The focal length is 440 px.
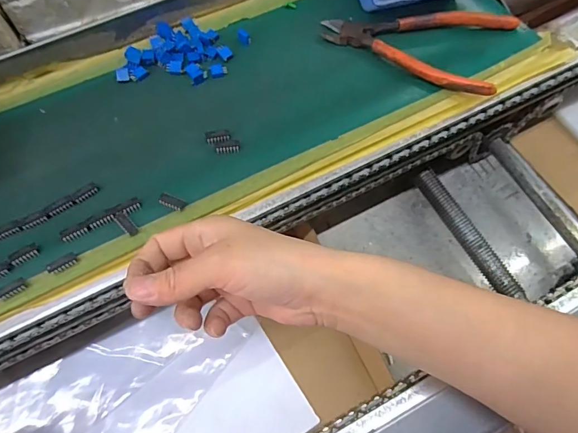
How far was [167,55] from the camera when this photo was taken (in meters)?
0.375

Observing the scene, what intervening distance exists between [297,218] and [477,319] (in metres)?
0.168

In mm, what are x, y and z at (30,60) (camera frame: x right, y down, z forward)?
(-211, -126, 357)

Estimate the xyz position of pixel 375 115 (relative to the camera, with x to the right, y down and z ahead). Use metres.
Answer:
(0.069, -0.080, 0.356)

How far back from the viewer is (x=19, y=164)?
0.336 meters

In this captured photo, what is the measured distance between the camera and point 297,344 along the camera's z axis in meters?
0.378

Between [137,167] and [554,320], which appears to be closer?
[554,320]

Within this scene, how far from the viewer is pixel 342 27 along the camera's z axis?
0.391 m

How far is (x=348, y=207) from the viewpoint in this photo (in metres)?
0.439

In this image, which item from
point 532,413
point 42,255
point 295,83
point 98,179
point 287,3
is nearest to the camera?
point 532,413

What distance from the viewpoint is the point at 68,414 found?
35.0cm

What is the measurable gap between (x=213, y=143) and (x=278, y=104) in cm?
6.3

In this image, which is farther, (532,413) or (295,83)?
(295,83)

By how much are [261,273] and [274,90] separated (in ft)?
0.619

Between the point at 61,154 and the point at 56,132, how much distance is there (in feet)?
0.081

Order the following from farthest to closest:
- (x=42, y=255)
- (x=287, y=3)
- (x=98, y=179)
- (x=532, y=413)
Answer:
1. (x=287, y=3)
2. (x=98, y=179)
3. (x=42, y=255)
4. (x=532, y=413)

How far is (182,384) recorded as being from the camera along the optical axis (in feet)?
1.195

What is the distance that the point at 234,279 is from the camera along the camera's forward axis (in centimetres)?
22.7

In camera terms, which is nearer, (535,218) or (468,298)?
(468,298)

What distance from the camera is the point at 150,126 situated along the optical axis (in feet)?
1.140

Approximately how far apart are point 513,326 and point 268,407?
21.8cm

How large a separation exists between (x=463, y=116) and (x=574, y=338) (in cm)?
20.5

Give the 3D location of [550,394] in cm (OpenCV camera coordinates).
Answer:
(13.1, 9.0, 21.8)
